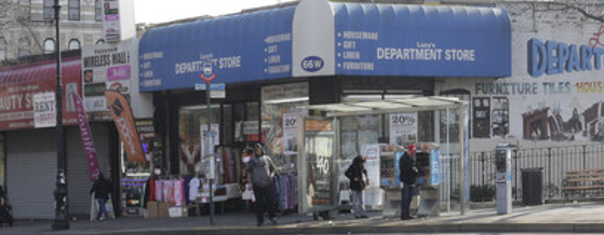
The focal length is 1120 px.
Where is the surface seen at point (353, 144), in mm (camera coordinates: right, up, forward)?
(1257, -652, 27497)

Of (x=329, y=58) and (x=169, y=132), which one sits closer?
(x=329, y=58)

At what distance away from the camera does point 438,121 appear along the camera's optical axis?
25.7 meters

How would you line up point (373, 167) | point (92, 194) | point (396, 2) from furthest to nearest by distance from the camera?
point (92, 194), point (396, 2), point (373, 167)

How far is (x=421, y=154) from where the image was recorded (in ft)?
82.0

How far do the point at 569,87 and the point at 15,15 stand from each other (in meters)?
21.1

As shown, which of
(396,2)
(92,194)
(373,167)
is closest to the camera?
(373,167)

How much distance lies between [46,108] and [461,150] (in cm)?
1727

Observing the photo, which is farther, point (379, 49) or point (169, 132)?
point (169, 132)

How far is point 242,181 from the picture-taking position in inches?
1281

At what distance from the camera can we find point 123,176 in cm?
3661

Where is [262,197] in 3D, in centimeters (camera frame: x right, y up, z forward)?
(-87, -183, 2617)

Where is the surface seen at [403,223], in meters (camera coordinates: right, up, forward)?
(2.09, -2.20, 23.12)

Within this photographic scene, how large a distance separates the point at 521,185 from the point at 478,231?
7.07m

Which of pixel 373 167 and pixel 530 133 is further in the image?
pixel 530 133

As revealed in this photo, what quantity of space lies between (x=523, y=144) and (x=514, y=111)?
101cm

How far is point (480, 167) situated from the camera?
101 feet

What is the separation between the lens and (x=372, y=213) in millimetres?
26778

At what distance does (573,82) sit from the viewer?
104 feet

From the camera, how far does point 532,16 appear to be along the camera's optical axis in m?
31.3

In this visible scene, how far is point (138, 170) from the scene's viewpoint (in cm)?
3637

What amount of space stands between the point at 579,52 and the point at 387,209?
9402 mm

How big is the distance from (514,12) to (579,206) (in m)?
7.64
